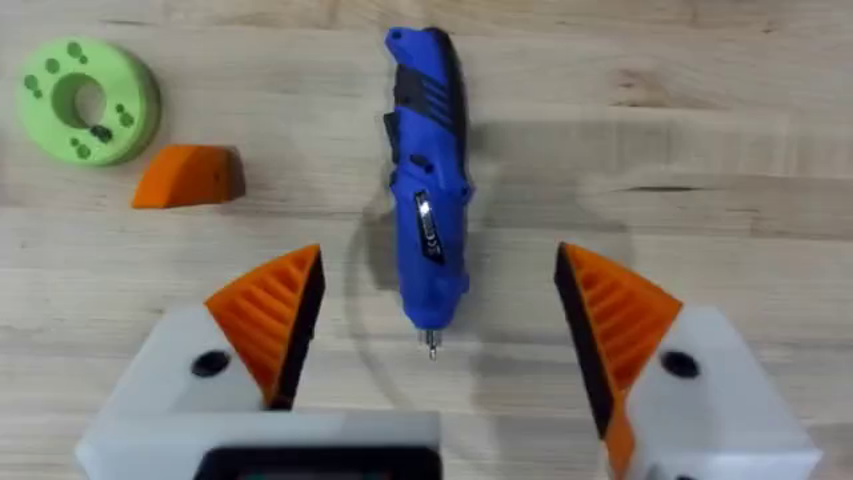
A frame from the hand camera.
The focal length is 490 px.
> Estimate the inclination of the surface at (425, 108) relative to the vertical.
85 deg
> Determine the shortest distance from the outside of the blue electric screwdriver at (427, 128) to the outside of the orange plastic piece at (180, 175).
0.112 m
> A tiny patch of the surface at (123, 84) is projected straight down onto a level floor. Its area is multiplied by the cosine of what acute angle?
3 deg
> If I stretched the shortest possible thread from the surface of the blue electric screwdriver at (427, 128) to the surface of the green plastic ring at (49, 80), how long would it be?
0.163 m
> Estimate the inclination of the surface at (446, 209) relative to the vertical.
62 deg
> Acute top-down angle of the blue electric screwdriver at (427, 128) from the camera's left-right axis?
85 deg
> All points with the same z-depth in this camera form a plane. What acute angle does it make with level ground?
7 deg
